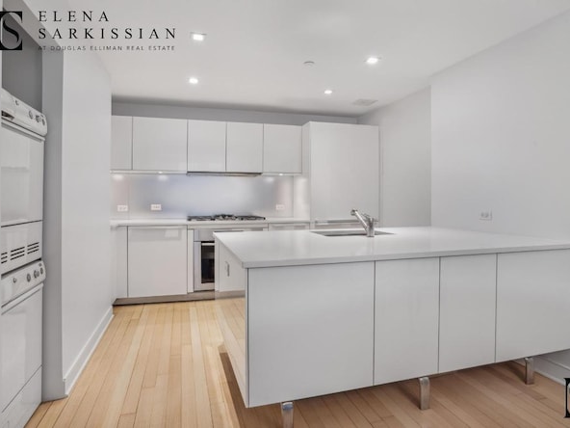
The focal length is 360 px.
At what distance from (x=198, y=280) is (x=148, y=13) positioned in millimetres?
2802

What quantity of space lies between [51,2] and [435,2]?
7.24 feet

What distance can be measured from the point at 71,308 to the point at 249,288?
141 cm

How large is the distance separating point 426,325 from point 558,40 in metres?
2.03

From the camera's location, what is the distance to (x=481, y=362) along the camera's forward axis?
2024 millimetres

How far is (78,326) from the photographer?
2.45 meters

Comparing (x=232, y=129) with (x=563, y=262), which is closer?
(x=563, y=262)

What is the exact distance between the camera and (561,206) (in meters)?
2.26

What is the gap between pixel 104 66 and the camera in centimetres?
323

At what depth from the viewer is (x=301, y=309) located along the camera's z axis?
1.67 metres

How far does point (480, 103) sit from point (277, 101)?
234cm

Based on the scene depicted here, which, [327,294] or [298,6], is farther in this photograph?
[298,6]

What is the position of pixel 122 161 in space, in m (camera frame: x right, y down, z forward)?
(-1.86, -0.60, 4.19)

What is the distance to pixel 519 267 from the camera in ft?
6.89

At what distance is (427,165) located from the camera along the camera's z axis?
3909 mm

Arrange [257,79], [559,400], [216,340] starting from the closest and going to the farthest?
[559,400]
[216,340]
[257,79]

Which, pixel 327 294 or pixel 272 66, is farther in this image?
pixel 272 66

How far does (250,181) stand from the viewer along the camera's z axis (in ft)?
16.3

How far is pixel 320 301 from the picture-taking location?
170 centimetres

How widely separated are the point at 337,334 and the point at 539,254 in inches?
54.5

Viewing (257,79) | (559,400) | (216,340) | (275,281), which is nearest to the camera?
(275,281)

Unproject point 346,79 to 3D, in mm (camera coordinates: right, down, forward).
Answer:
(616, -1350, 3619)

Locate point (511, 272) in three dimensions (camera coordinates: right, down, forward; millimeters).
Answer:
(1326, 340, 2082)
